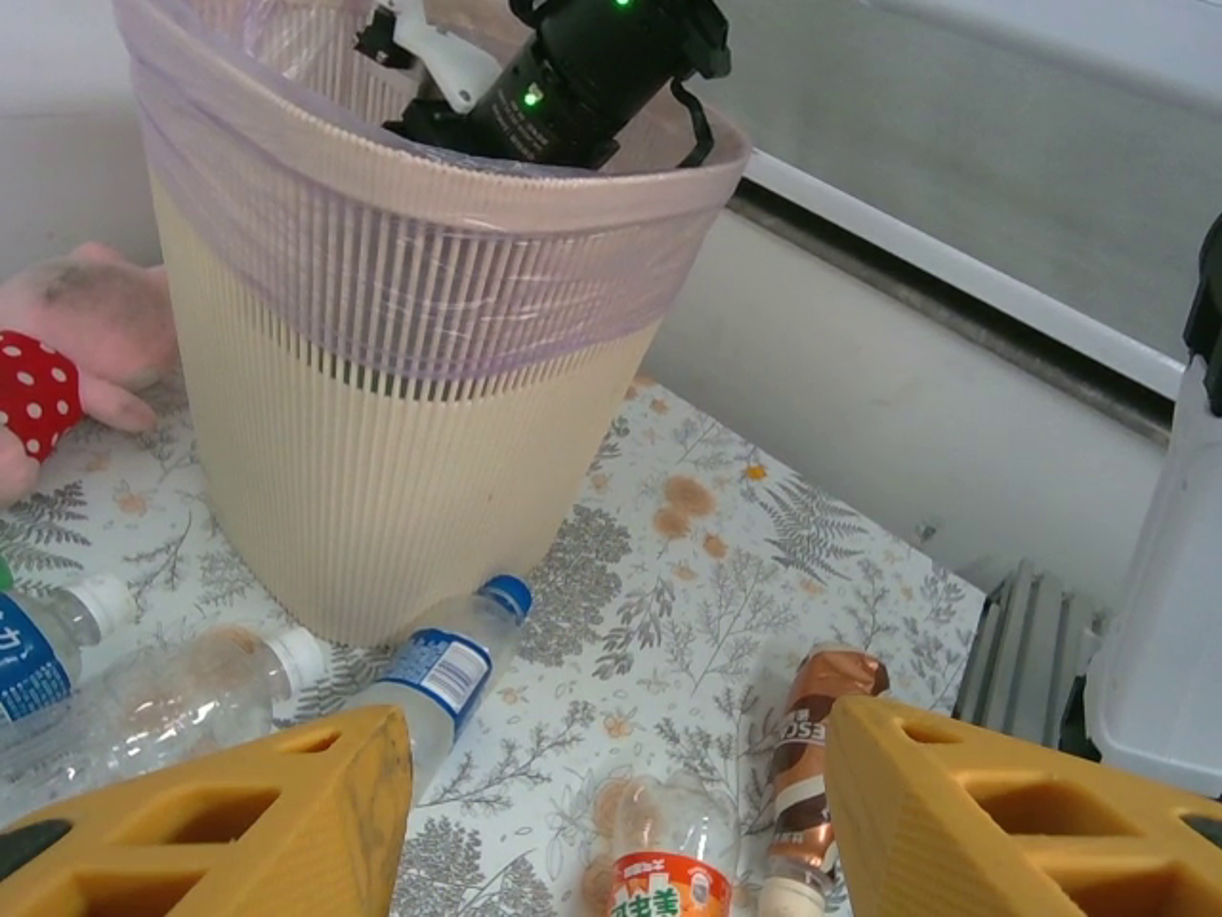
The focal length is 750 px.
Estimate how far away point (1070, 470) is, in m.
0.705
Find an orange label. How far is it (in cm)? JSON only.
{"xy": [655, 883], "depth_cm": 33.4}
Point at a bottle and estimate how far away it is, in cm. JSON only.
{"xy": [461, 648], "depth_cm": 39.5}
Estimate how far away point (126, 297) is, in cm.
49.0
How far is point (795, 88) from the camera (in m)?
0.679
